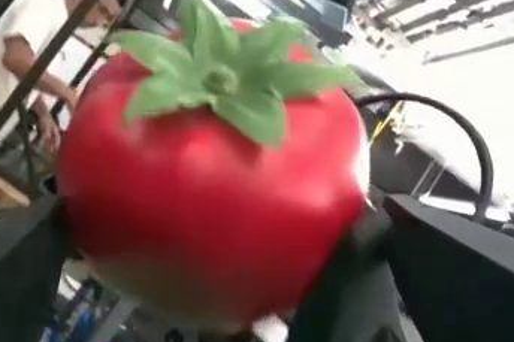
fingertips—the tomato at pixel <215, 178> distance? Roughly 2.7 cm
